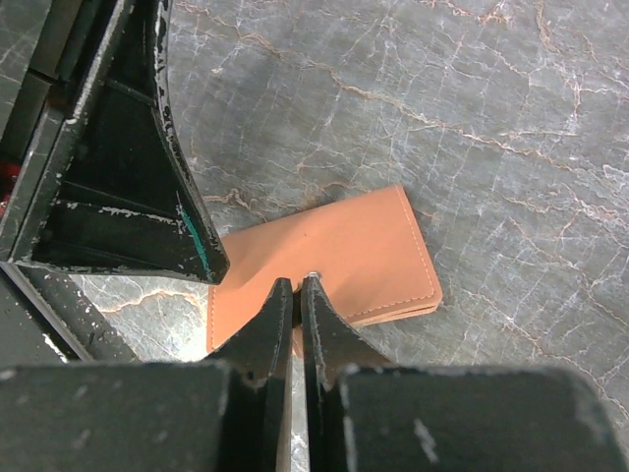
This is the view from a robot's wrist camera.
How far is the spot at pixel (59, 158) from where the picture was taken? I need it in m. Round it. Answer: Around 0.12 m
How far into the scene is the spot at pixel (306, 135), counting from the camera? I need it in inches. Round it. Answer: Around 10 in
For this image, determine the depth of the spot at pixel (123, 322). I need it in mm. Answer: Around 252 mm
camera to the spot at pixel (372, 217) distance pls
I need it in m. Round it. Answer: Around 0.19 m
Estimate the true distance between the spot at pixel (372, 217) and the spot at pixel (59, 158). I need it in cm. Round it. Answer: Around 12 cm
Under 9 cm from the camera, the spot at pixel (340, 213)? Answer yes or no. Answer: No
